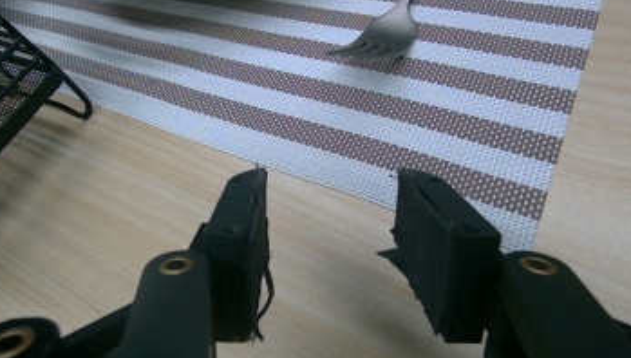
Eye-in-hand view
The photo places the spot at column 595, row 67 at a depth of 15.4 centimetres.
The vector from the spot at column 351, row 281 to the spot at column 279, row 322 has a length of 2.7 centimetres.
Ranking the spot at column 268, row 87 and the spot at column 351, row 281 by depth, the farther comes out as the spot at column 268, row 87.
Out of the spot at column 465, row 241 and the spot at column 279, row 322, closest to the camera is the spot at column 465, row 241.
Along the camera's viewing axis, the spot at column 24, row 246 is 16.2 centimetres out.
